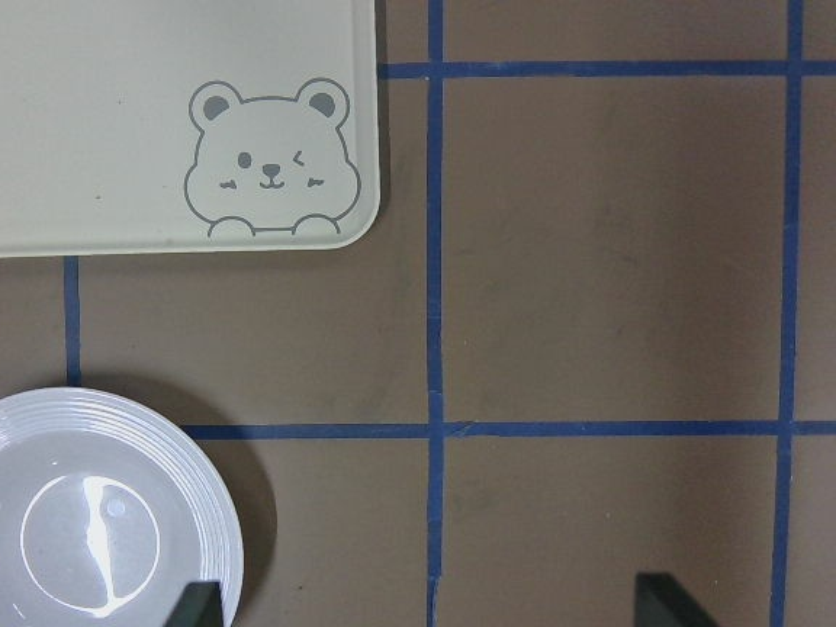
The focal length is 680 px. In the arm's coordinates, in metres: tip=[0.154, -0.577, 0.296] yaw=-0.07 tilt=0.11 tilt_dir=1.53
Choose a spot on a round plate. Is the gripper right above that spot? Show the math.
Round plate: pixel (67, 511)
Spot straight below the gripper: (396, 432)
Error right in the picture ≈ -0.225 m
Error up in the picture ≈ -0.049 m
Picture right, in the arm's axes = (cos(yaw), sin(yaw)) = (cos(-0.07), sin(-0.07)) = (0.998, -0.070)
Picture up, in the arm's axes = (-sin(yaw), cos(yaw)) = (0.070, 0.998)
Move = error right · picture right + error up · picture up = -0.225 · (0.998, -0.070) + (-0.049) · (0.070, 0.998) = (-0.228, -0.033) m
Target = tip + move = (0.154, -0.577) + (-0.228, -0.033) = (-0.074, -0.610) m
Distance to move = √((-0.228)² + (-0.033)²) = 0.230 m
Lined up (within 0.02 m)? 0.230 ≥ 0.02, so no
